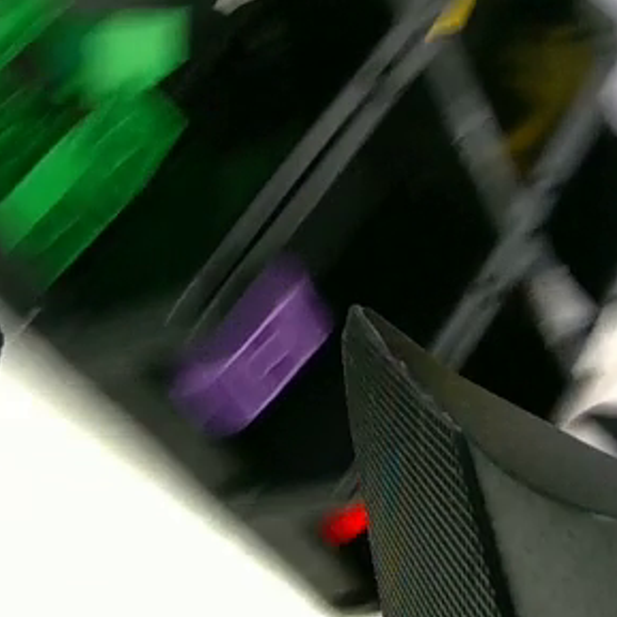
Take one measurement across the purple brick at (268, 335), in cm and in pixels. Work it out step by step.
Physical size ≈ 7.2 cm
Edge pixels: (192, 419), (315, 285)
Size in pixels = √((315 - 192)² + (419 - 285)²) = 182 px
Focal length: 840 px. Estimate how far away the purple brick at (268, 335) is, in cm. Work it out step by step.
Depth = focal length · physical size / size in pixels = 840 · 7.2 / 182 = 33.2 cm
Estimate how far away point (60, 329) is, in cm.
27.6
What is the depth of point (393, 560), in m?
0.110
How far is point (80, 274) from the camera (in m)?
0.288
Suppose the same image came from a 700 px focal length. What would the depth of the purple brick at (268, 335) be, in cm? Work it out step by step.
Depth = focal length · physical size / size in pixels = 700 · 7.2 / 182 = 27.7 cm
